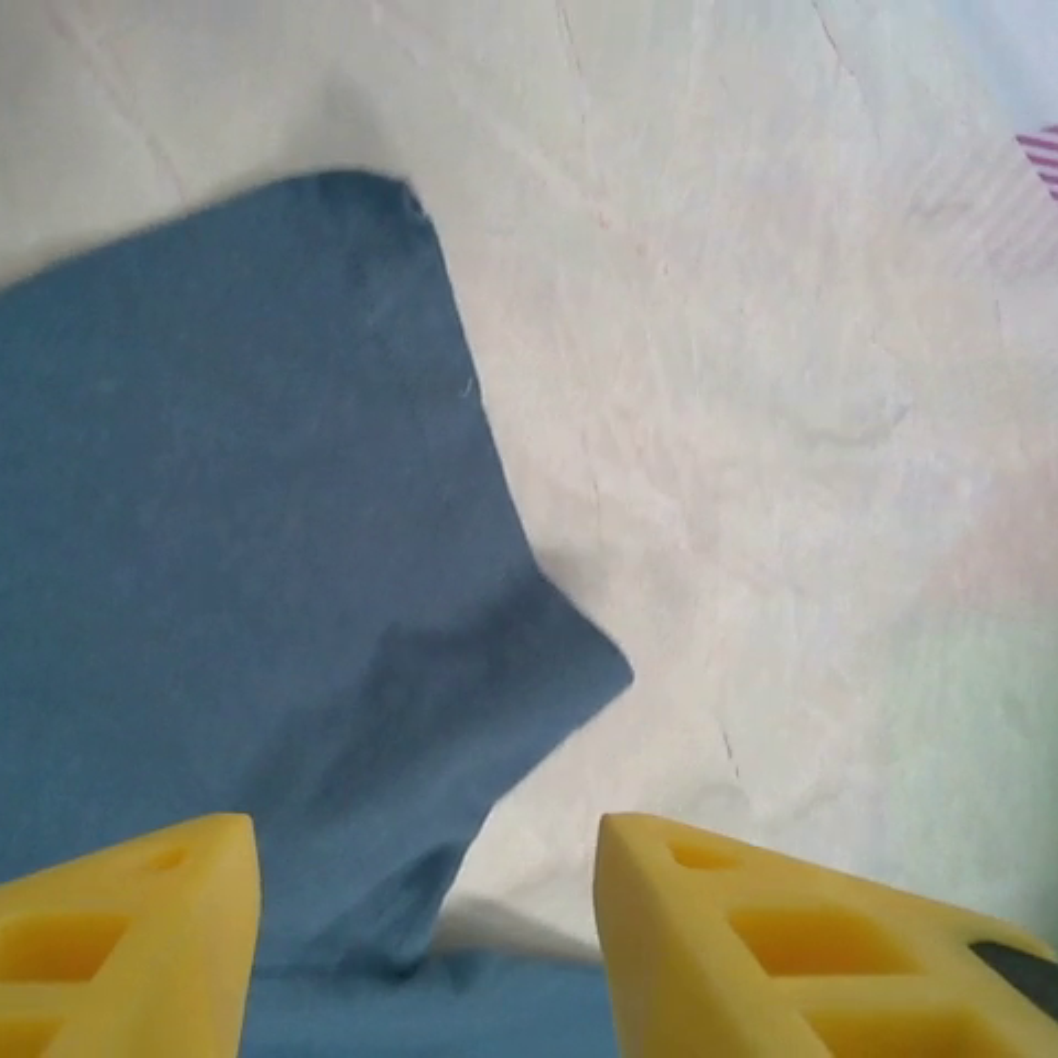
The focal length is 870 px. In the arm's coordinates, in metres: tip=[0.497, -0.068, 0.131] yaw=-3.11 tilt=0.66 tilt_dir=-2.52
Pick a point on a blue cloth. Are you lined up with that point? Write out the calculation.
Blue cloth: pixel (135, 545)
Going straight down, the gripper lands at: (149, 656)
Gap right in the image ≈ -0.002 m
Gap up in the image ≈ 0.023 m
Image right, in the arm's axes = (cos(yaw), sin(yaw)) = (cos(-3.11), sin(-3.11)) = (-1.000, -0.032)
Image up, in the arm's axes = (-sin(yaw), cos(yaw)) = (0.032, -1.000)
Move = gap right * image right + gap up * image up = -0.002 * (-1.000, -0.032) + 0.023 * (0.032, -1.000) = (0.003, -0.023) m
Target = tip + move = (0.497, -0.068) + (0.003, -0.023) = (0.500, -0.091) m
Length of the move = sqrt(0.003^2 + (-0.023)^2) = 0.023 m
Lined up (within 0.02 m)? 0.023 >= 0.02, so no
